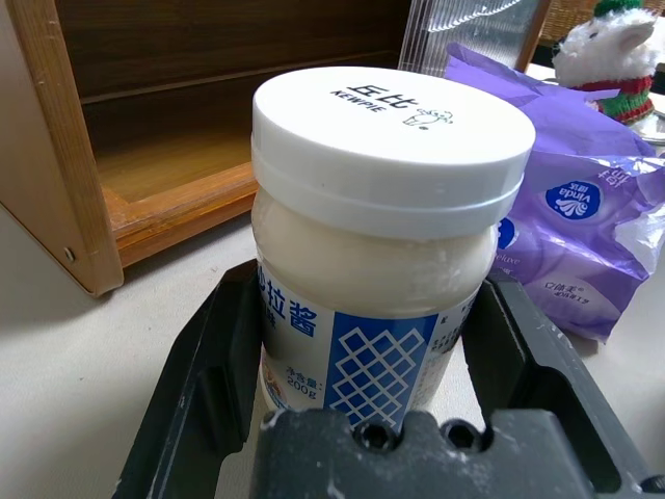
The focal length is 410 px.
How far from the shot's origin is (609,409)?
6.3 centimetres

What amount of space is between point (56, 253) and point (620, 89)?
1.293 feet

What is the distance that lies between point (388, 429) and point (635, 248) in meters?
0.14

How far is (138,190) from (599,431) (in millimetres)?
213

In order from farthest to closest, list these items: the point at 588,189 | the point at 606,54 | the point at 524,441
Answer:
the point at 606,54 > the point at 588,189 > the point at 524,441

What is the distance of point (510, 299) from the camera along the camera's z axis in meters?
0.08

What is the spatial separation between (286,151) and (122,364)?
0.12m

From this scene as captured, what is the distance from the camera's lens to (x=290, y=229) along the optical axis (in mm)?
71

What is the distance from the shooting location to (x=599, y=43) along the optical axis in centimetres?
30.4

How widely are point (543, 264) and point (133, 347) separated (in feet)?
0.53

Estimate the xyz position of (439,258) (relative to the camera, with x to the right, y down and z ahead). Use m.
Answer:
(0.018, 0.001, 0.069)

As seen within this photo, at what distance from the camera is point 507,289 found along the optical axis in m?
0.08

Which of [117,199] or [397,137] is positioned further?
[117,199]

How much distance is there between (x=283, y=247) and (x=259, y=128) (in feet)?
0.07

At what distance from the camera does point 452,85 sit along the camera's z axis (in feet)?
0.30

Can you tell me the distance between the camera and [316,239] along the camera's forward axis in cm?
6.9

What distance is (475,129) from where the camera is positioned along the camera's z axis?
7.1 centimetres

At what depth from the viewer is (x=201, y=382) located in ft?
0.22

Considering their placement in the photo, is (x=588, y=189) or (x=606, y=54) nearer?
(x=588, y=189)

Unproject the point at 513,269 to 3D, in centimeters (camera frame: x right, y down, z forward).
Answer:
(7.4, 0.8, 16.4)

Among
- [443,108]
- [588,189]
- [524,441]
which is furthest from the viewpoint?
[588,189]

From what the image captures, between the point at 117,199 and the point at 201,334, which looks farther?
the point at 117,199

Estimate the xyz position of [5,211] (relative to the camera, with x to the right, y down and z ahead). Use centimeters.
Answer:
(-16.4, -1.9, 20.0)
